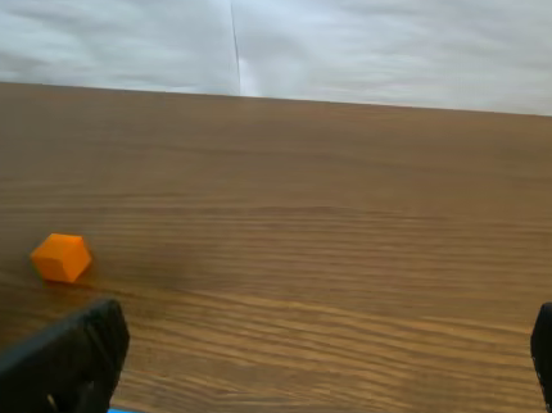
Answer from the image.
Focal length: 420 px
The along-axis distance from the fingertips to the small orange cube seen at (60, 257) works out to 18.1cm.
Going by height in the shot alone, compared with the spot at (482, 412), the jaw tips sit higher.
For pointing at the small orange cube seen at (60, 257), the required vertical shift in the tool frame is down.
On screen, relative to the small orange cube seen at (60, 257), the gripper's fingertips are lower.
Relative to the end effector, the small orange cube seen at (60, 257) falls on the left.
